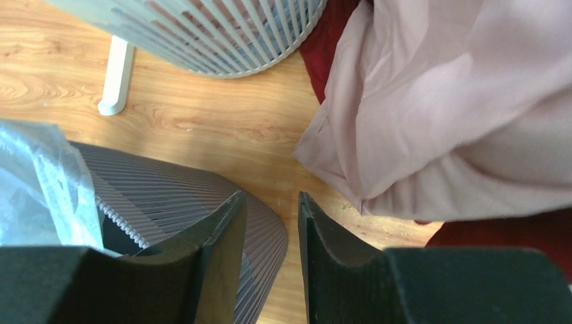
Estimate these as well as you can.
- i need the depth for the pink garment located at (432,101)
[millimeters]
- 99mm.
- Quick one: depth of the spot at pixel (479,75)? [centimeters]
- The spot at pixel (479,75) sits about 8.0cm away.
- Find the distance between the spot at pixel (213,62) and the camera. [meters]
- That's 0.340m.
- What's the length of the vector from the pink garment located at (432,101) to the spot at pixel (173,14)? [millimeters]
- ~204mm
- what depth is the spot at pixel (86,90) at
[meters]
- Somewhere near 0.500m.
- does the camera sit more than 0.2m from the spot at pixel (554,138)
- no
